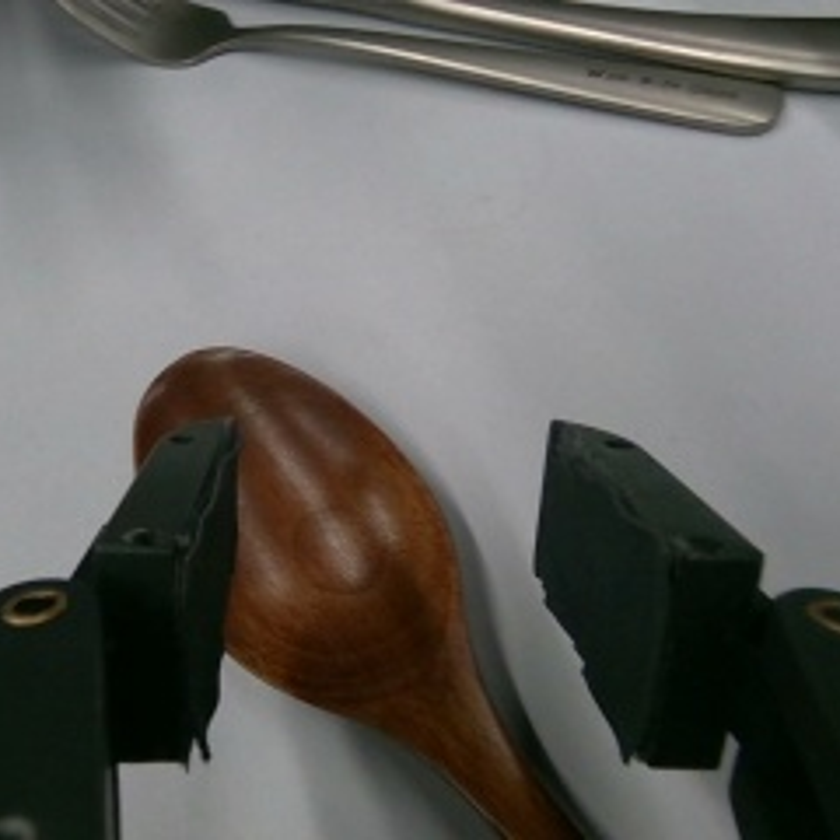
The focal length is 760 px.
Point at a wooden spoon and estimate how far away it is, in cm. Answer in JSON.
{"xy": [348, 635], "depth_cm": 10.7}
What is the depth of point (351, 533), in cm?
11.2
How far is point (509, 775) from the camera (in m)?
0.097
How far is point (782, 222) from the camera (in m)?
0.139
